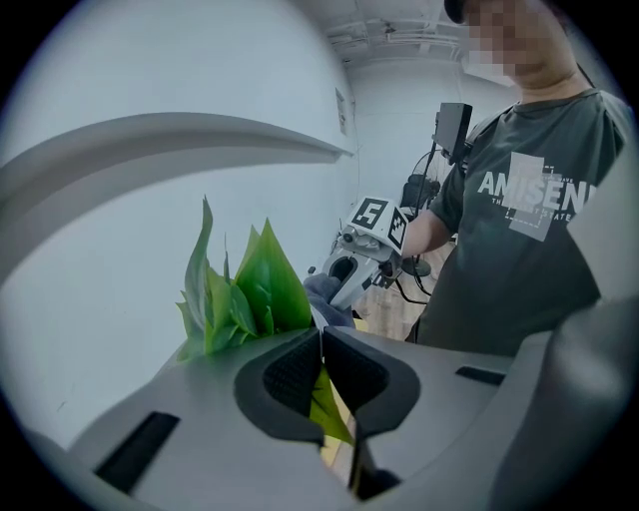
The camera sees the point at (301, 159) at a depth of 104.4 cm.
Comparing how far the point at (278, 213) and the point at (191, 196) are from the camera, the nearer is the point at (191, 196).
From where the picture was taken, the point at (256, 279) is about 9.9 cm away.
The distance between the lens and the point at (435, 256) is 200.8 cm.
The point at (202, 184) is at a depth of 45.0 cm.
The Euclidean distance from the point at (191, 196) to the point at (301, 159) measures 88.0 cm.
